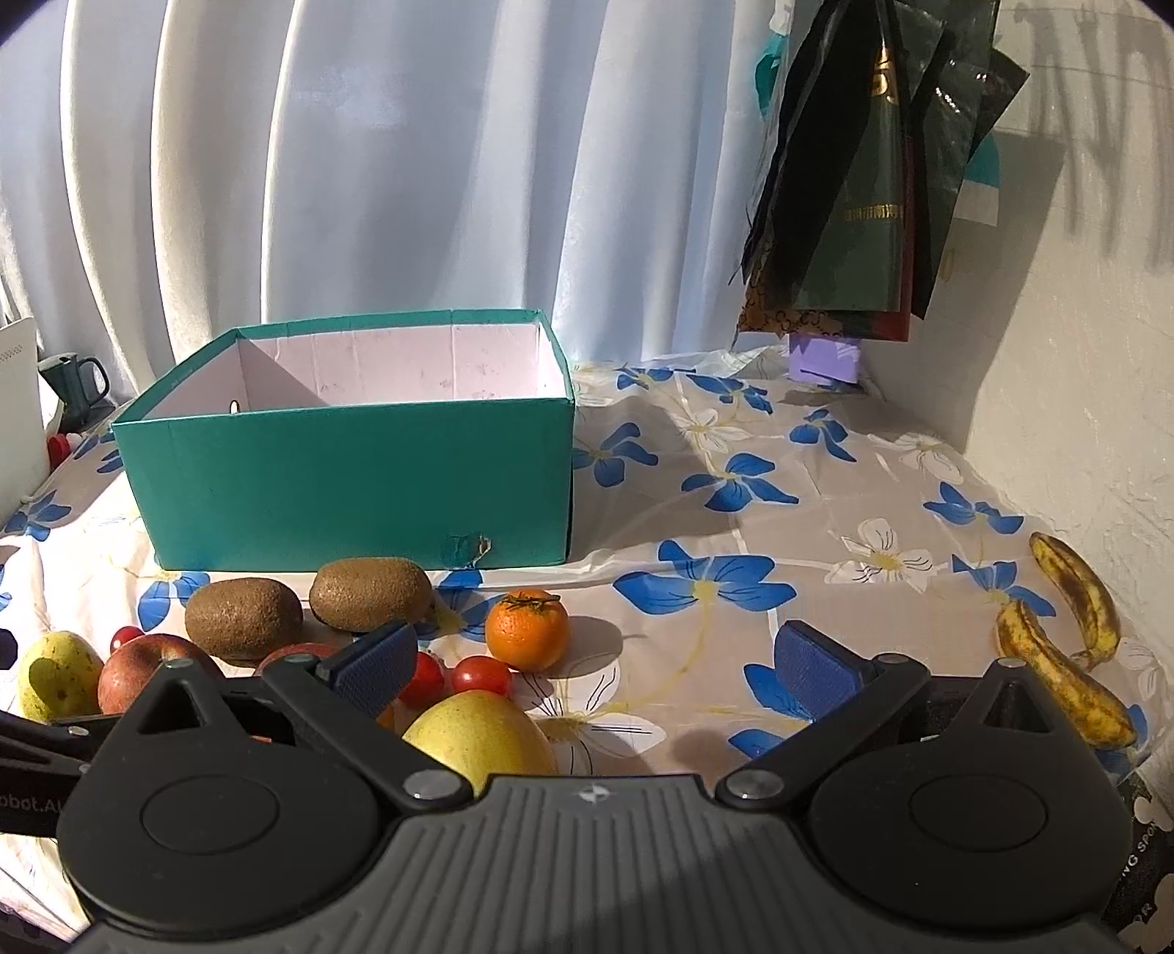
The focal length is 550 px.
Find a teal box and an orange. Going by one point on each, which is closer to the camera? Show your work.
Teal box: at (417, 435), depth ≈ 26.7 cm
Orange: at (527, 624), depth ≈ 24.3 cm
Compare the depths: 24.3 < 26.7
Closer to the camera: orange
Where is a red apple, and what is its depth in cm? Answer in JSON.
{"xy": [140, 650], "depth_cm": 16.8}
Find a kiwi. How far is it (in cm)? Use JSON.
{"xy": [356, 594], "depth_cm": 25.1}
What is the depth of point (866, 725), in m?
0.07
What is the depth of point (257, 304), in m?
0.50
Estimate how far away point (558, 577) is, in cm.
31.8
